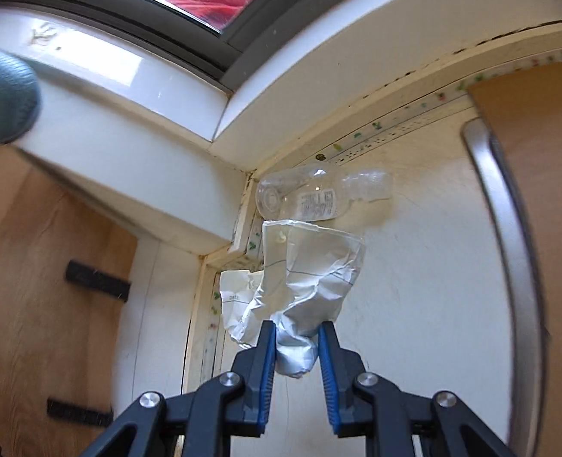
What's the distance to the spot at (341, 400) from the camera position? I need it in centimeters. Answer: 6.3 centimeters
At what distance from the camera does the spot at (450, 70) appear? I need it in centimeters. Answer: 17.0 centimeters
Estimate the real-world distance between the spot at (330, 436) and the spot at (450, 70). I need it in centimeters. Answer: 32.8 centimeters
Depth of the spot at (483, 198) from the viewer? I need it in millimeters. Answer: 145 millimeters
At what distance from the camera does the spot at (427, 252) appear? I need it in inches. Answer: 6.6 inches
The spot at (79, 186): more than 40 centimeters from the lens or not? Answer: nope
